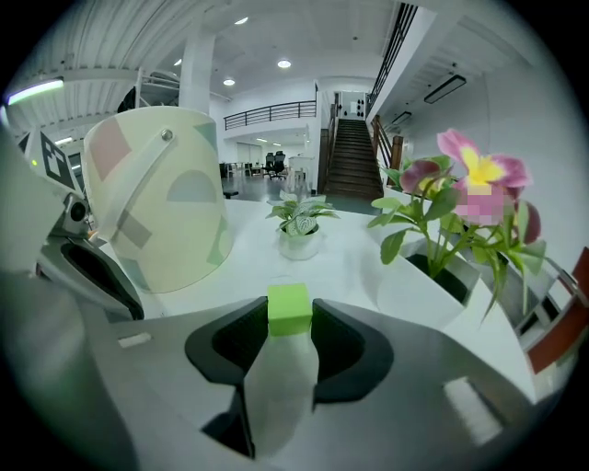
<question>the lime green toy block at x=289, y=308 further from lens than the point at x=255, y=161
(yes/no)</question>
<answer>no</answer>
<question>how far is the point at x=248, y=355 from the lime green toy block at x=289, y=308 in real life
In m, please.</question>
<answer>0.046m</answer>
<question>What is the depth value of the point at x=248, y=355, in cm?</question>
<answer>7.3cm</answer>
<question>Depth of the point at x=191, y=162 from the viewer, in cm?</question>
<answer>10.9cm</answer>
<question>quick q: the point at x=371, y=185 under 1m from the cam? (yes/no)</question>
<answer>no</answer>
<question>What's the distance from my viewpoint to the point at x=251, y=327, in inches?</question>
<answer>3.1in</answer>
